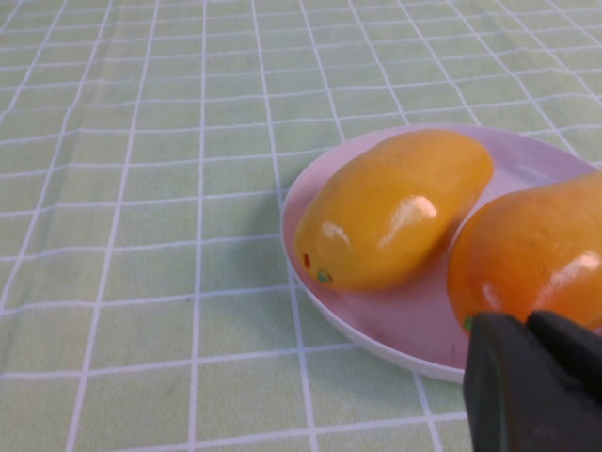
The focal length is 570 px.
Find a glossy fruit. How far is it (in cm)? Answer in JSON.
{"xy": [389, 211], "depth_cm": 24.8}
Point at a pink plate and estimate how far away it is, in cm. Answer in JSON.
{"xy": [415, 333], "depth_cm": 26.2}
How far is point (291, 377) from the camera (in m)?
0.249
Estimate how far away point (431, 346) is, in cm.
25.7
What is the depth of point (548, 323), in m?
0.104
